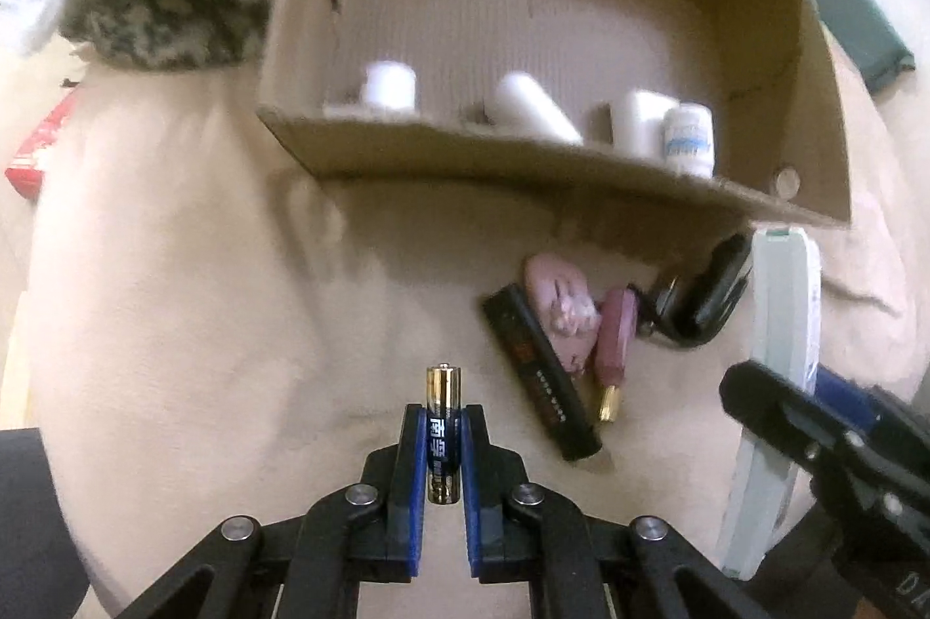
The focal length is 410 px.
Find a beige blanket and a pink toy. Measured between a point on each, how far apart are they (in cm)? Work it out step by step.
Beige blanket: at (237, 326), depth ≈ 15.3 cm
Pink toy: at (558, 291), depth ≈ 18.3 cm
Gap in the image plane ≈ 14.0 cm
Depth gap = 18.3 - 15.3 = 3.0 cm
Distance = √(gap in the image plane² + depth gap²) = √(14.0² + 3.0²) = 14.3 cm
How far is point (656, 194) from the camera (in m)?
0.176
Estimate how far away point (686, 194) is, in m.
0.154
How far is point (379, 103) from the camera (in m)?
0.158
